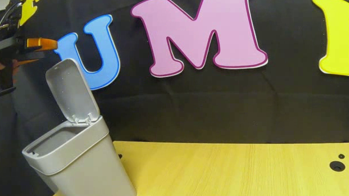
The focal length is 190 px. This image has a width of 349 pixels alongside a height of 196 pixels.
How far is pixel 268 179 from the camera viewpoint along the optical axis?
42.5 centimetres

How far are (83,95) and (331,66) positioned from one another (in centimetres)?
68.4

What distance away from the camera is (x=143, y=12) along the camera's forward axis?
51.5 cm

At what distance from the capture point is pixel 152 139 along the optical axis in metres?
0.74

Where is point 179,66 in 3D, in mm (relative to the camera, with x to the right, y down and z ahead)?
(13, -114, 558)

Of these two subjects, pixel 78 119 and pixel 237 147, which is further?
pixel 237 147

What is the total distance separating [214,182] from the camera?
0.47 meters

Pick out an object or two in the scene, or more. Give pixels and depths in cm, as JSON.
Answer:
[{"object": "bin", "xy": [82, 176], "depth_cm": 34.3}, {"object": "lid", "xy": [70, 89], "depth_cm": 43.7}, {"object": "yellow table", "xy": [264, 186], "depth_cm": 40.5}]

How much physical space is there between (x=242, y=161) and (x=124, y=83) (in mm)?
515

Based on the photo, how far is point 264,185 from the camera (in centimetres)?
40.7

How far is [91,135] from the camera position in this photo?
1.250 feet

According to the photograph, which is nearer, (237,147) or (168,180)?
(168,180)

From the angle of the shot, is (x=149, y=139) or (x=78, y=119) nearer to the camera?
(x=78, y=119)

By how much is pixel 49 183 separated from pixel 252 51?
2.232ft

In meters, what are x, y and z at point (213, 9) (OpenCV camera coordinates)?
(0.099, -0.294, 0.451)

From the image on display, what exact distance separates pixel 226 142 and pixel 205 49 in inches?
15.15

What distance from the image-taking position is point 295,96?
0.47m

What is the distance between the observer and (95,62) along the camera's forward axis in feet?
2.08
